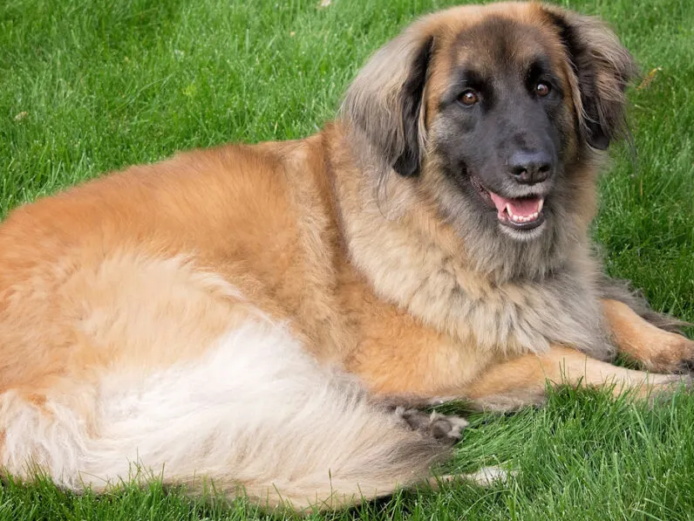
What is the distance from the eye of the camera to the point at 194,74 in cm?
537

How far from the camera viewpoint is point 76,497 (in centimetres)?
283

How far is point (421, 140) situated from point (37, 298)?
152 cm

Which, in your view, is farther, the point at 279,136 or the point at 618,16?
the point at 618,16

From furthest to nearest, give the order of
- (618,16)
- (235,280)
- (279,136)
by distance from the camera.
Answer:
(618,16)
(279,136)
(235,280)

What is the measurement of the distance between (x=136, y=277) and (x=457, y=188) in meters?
1.25

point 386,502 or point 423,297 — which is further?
point 423,297

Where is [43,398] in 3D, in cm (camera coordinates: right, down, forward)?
(-99, 45, 291)

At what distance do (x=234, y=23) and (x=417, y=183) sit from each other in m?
2.80

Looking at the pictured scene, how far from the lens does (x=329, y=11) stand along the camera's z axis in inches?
232

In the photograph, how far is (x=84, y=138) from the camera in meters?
4.88

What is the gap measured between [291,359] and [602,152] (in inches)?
58.4

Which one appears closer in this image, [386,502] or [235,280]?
[386,502]

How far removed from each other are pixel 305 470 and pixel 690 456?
3.83ft

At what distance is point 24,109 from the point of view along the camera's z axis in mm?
5148

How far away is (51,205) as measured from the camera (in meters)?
3.49

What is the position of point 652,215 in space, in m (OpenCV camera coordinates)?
(1.49, -0.22, 4.45)

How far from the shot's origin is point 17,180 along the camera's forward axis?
186 inches

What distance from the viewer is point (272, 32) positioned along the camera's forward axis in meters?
5.77

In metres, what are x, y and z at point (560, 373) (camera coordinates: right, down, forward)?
(0.81, 0.43, 3.45)

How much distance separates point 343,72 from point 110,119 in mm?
1379

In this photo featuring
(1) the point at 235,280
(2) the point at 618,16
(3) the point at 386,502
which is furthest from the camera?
(2) the point at 618,16

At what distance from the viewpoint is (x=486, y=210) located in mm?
3452
